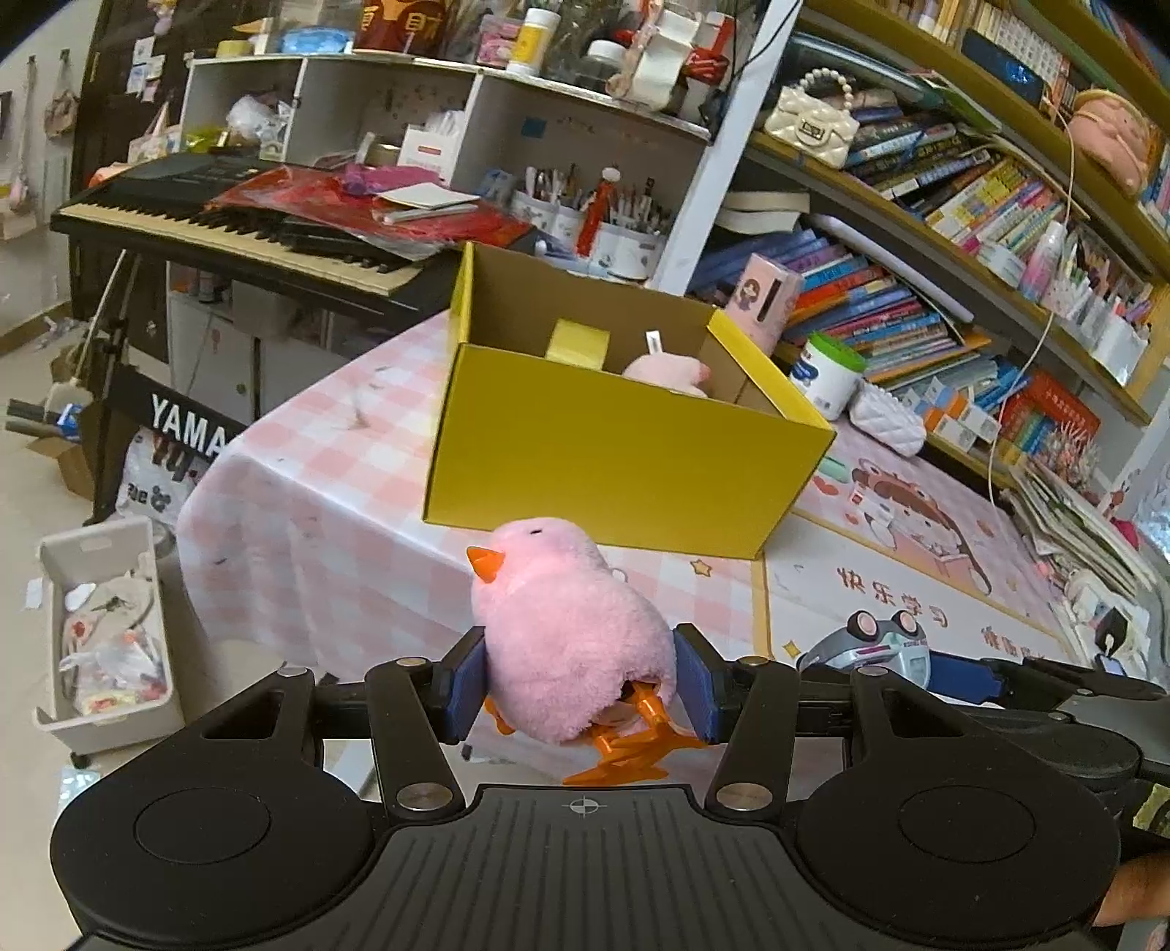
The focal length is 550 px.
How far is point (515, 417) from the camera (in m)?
0.282
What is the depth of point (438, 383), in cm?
45.1
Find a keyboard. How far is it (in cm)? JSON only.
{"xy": [241, 239], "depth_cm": 56.9}
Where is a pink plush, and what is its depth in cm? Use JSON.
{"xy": [570, 632], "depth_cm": 12.7}
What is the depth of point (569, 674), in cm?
12.3
